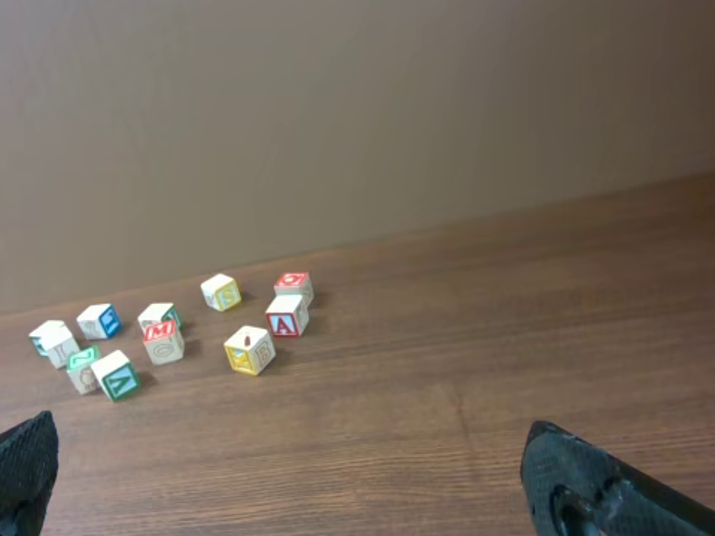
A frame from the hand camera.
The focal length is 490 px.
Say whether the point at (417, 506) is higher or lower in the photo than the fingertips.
The point at (417, 506) is lower in the photo.

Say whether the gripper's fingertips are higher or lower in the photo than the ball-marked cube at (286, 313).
In the photo, the gripper's fingertips appear lower than the ball-marked cube at (286, 313).

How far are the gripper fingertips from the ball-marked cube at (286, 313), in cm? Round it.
The fingertips are 36 cm from the ball-marked cube at (286, 313).

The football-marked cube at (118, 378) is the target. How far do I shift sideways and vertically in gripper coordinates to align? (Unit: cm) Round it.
The in-plane displacement from the gripper axis to the football-marked cube at (118, 378) amounts to 16 cm left and 21 cm down.

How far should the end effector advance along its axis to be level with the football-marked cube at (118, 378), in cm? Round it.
29 cm ahead.

